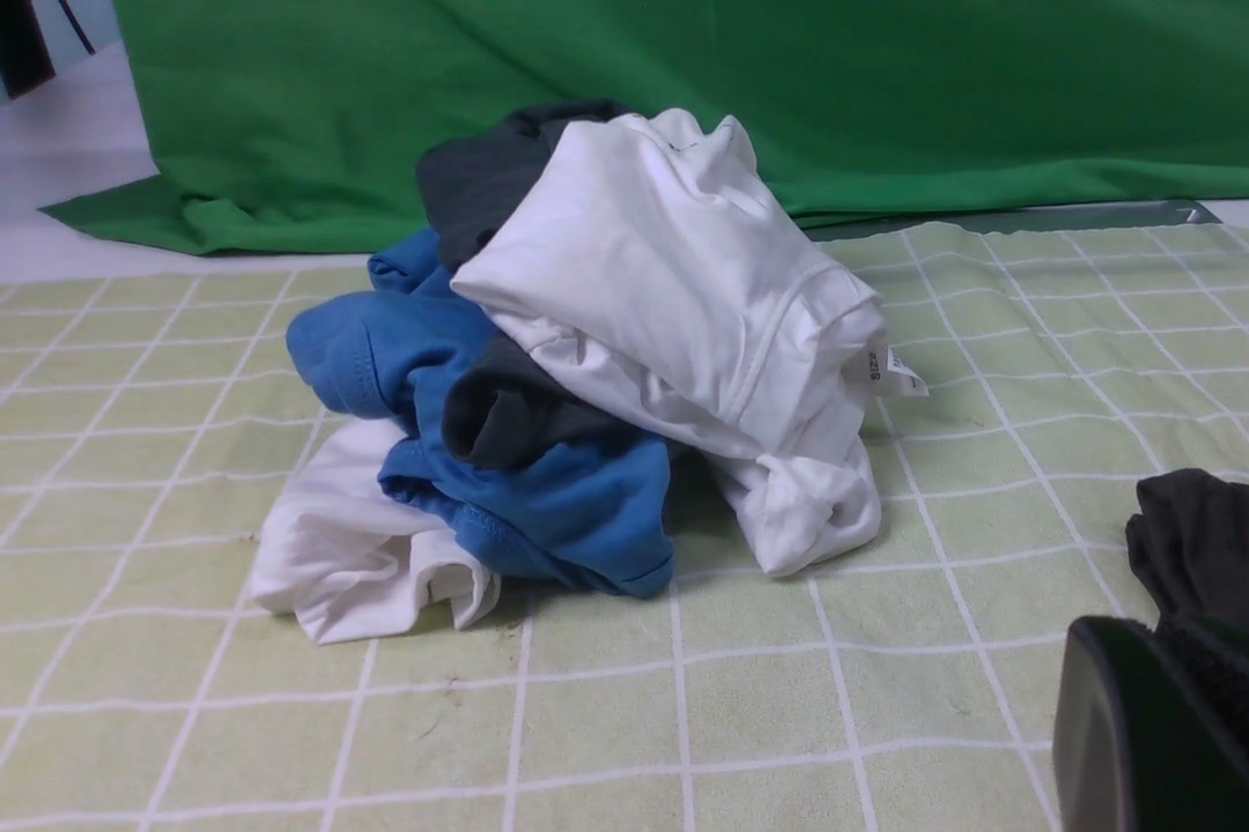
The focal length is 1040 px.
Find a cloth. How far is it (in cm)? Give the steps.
Position in the image: (362, 558)
Opposite edges: (273, 612), (424, 513)
Apparent size = √((424 - 273)² + (612 - 513)²) = 181 px
Actual size ≈ 5.6 cm
Distance = focal length × actual size / apparent size = 1040 × 5.6 / 181 = 32.2 cm
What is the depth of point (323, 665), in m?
0.322
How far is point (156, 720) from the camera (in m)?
0.304
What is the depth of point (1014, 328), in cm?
50.1
